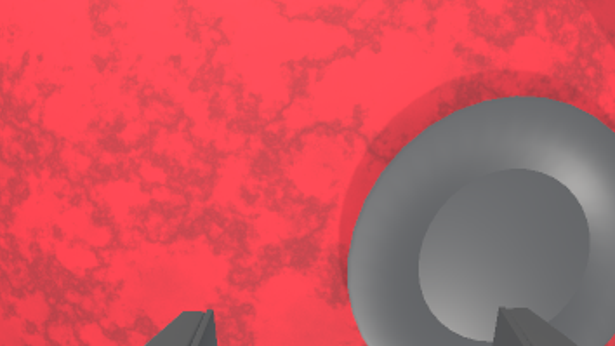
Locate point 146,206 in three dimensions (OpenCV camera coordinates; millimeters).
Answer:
(-104, 21, 309)

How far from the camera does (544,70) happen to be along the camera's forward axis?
281mm

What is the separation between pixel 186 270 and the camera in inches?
12.51

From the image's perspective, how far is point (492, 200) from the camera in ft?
0.969

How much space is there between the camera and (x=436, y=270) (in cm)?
30.7

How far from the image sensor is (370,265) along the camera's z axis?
0.974 feet

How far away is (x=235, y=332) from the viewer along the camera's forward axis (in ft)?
1.070

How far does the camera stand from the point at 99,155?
30.3 cm

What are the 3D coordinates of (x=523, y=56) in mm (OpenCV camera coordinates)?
(133, -73, 280)

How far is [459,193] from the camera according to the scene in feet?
0.969

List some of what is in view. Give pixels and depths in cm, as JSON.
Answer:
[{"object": "plate", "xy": [497, 240], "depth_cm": 30.1}]
